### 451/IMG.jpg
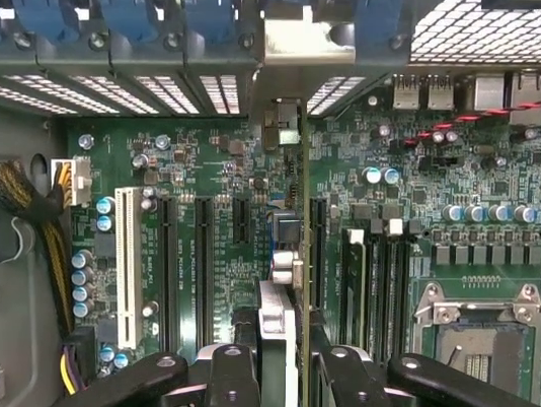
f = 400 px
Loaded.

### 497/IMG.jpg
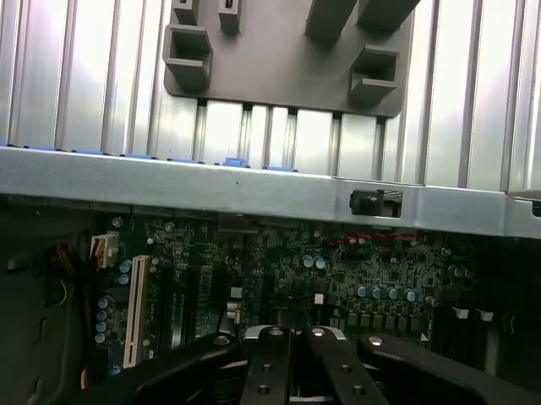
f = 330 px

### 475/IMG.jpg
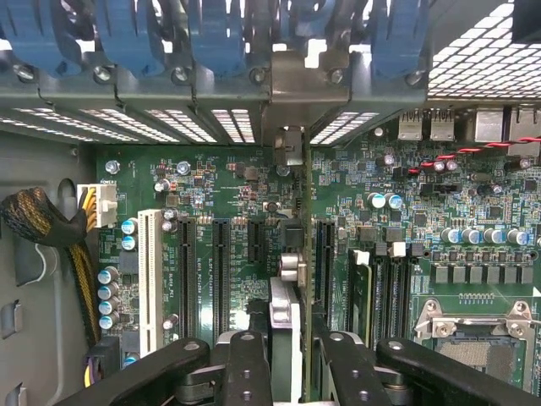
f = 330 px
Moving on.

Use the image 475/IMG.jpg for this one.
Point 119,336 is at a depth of 201 mm.
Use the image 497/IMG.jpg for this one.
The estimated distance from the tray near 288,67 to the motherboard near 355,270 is 184 mm.
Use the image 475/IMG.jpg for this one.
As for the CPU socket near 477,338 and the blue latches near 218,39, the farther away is the CPU socket.
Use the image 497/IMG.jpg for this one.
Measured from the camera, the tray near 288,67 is 292 mm away.
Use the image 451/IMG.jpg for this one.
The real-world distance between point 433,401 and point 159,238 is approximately 160 mm.
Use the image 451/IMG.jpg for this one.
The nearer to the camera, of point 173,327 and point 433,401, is point 433,401.
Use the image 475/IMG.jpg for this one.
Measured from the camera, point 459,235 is 199 mm away.
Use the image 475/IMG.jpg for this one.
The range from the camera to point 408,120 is 180 mm.
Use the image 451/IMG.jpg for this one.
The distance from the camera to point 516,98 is 194 mm.
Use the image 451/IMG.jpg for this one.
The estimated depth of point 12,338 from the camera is 175 mm.
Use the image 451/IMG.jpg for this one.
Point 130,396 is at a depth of 86 mm.
